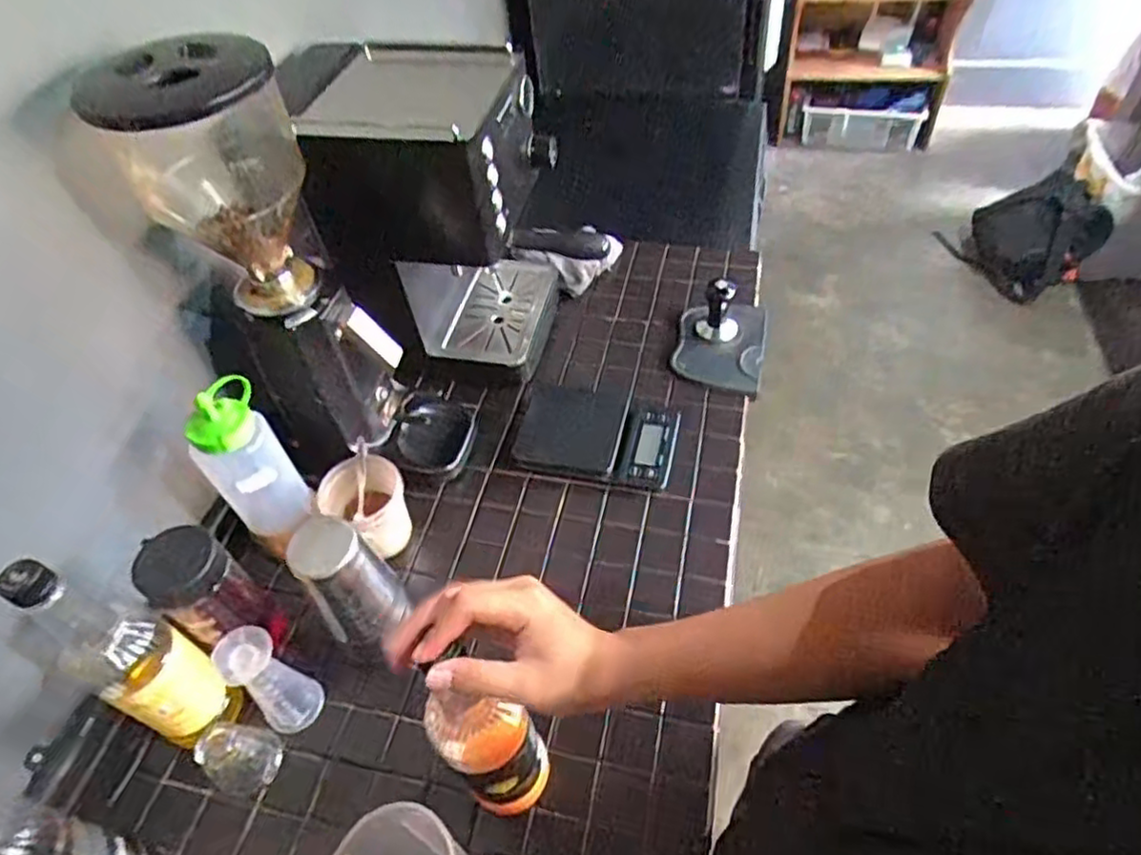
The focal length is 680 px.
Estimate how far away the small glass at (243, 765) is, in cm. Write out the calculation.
Edge pixels: (192, 757), (283, 757)
True size: about 8.3 cm
Size in the image = 283 - 192 = 91 px
Distance from the camera = focal length * true size / size in the image = 680 * 8.3 / 91 = 62.0 cm
